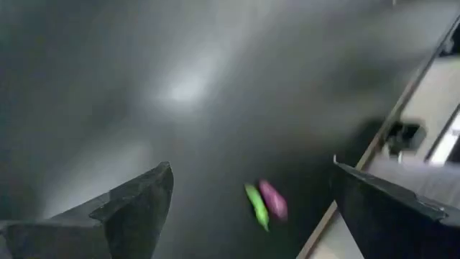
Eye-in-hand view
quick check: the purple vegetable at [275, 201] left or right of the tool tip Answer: Right.
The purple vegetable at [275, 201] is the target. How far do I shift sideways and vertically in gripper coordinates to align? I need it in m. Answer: 0.047 meters right, 0.136 meters down.
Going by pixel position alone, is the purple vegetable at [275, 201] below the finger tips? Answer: Yes.
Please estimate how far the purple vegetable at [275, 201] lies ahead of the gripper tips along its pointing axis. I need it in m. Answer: Roughly 0.161 meters.
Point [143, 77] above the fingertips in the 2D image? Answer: Yes.
